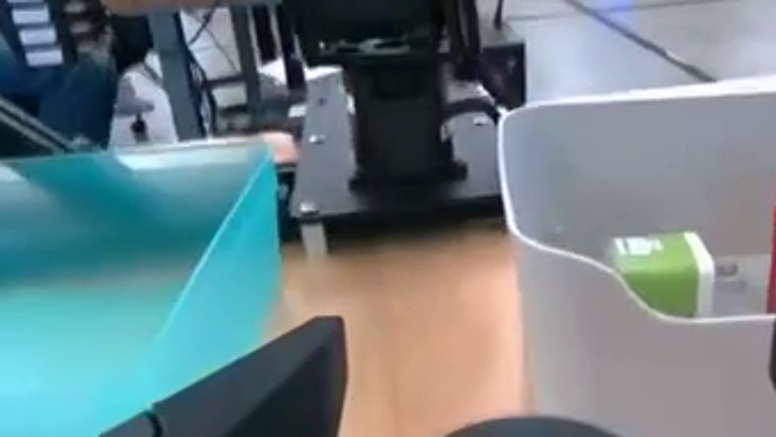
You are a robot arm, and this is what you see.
In the camera picture, the vertical way to aim at the white bin seen at <685, 376> is down.
To reach the white bin seen at <685, 376>, the hand has to go right.
